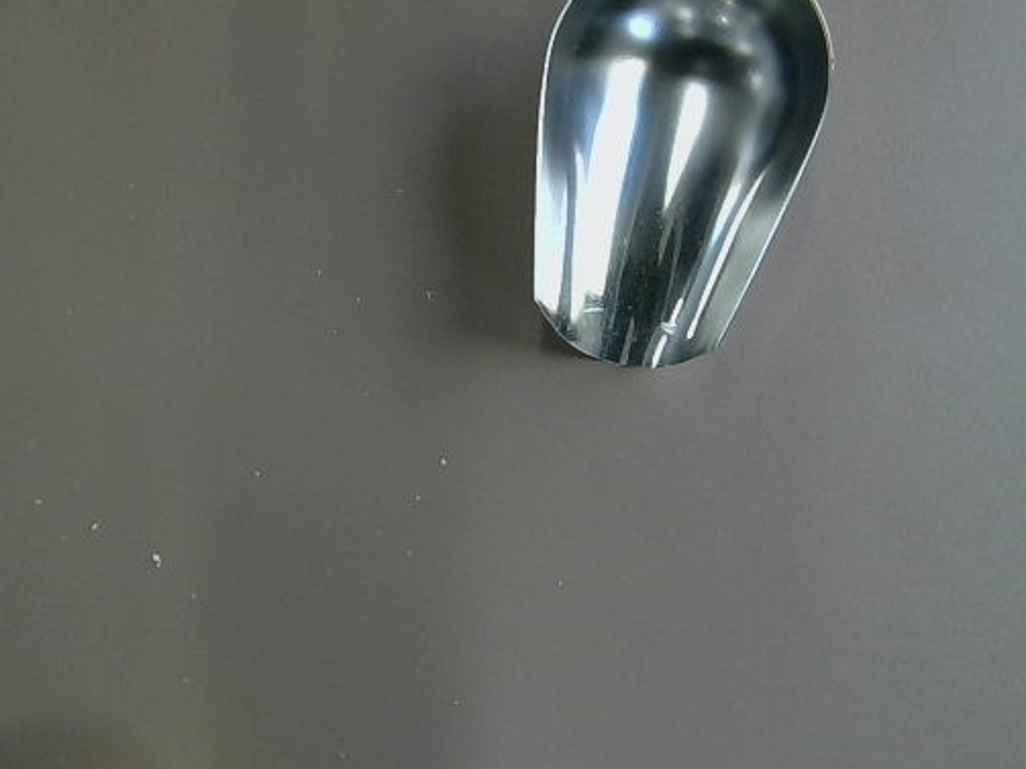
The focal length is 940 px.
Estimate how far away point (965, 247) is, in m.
0.345
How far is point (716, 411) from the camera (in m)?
0.344
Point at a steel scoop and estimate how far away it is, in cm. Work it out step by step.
Location: (690, 58)
Opposite edges: (541, 102), (816, 133)
Apparent span = sqrt((816 - 541)^2 + (133 - 102)^2) = 277 px
Actual span: about 9.4 cm
Distance = focal length * actual span / apparent span = 940 * 9.4 / 277 = 31.9 cm
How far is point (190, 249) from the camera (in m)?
0.362
